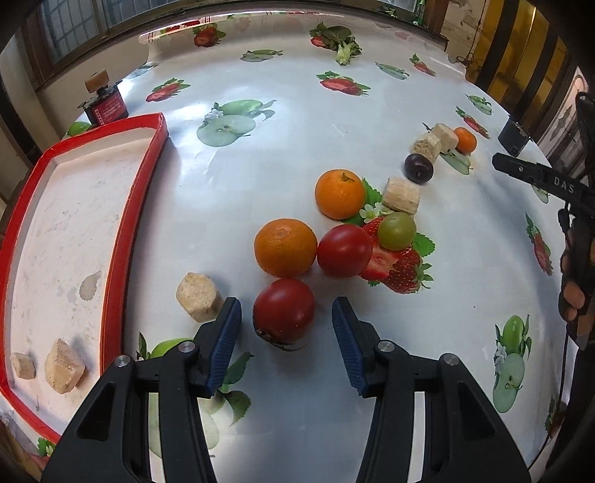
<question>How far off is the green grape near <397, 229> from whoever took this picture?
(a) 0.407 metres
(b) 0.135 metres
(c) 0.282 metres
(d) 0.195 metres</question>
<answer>b</answer>
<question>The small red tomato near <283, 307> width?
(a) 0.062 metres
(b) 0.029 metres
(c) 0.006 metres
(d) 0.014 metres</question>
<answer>b</answer>
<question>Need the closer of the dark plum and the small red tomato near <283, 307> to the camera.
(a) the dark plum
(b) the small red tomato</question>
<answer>b</answer>
